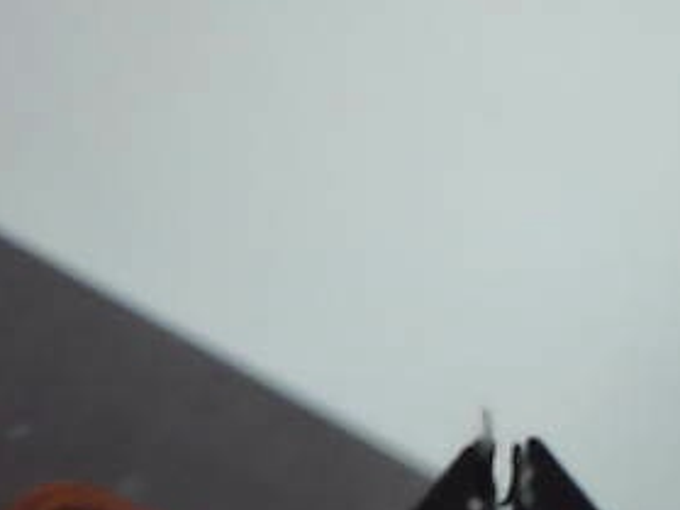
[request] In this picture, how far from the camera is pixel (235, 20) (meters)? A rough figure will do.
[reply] 0.75 m
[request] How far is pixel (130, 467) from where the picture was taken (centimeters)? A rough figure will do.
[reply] 64 cm
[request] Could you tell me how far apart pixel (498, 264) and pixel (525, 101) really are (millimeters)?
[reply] 121 mm
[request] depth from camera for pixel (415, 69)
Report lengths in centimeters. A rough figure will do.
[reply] 76 cm
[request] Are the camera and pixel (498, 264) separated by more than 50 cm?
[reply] yep
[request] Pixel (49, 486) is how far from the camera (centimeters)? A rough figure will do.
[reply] 47 cm
